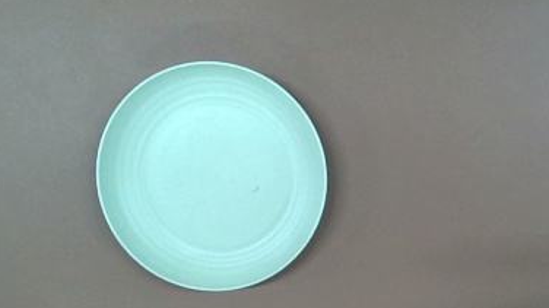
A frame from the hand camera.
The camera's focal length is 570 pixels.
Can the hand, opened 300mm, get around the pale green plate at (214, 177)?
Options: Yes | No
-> Yes
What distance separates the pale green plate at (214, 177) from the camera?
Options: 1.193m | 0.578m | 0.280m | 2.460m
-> 0.578m
